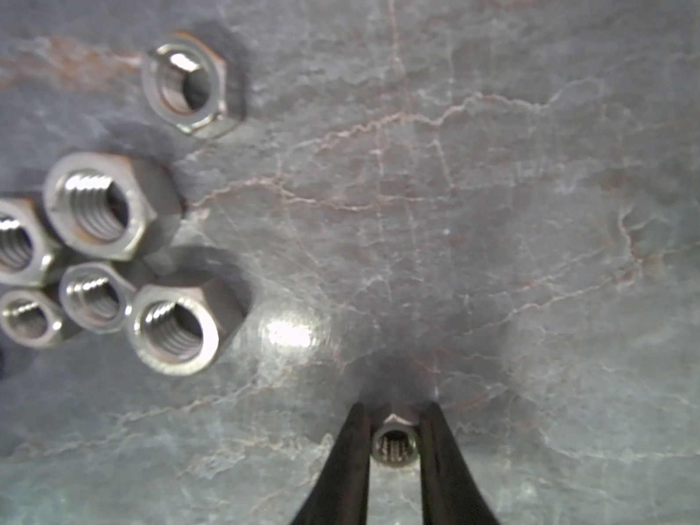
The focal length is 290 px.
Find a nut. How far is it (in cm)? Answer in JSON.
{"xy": [113, 208], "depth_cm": 8.0}
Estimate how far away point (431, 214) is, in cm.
8.1
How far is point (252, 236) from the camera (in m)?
0.082
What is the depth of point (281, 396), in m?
0.093
